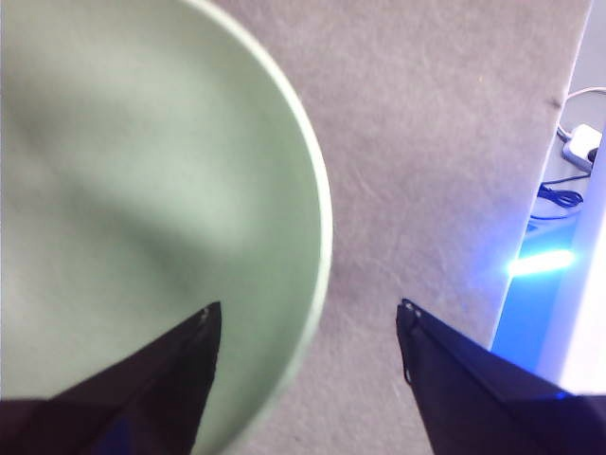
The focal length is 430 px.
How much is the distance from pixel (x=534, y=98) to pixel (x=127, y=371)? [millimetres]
260
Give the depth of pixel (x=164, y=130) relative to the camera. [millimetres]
199
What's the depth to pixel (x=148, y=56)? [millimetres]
193
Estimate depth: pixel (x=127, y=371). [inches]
3.1
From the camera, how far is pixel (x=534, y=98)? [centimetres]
25.2
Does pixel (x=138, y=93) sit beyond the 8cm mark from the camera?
Yes
